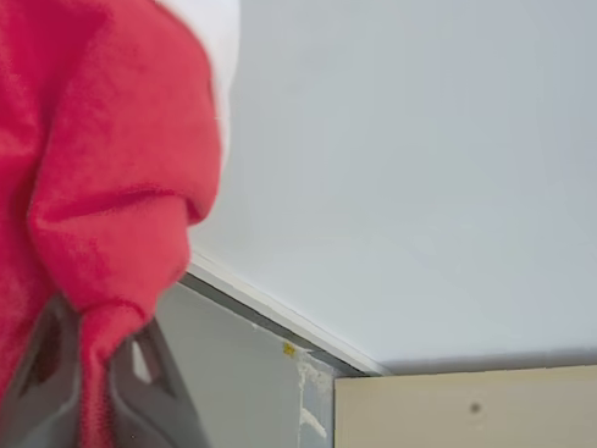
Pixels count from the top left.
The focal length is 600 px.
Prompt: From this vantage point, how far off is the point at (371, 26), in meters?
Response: That's 0.395 m.

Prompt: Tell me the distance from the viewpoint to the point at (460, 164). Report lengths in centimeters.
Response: 50.1 cm from the camera.

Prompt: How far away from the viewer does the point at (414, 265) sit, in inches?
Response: Close to 24.7 in.

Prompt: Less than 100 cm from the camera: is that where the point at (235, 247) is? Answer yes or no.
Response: yes

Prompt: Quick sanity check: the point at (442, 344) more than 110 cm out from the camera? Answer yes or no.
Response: no

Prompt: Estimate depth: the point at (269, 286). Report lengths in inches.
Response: It's about 26.5 in away.

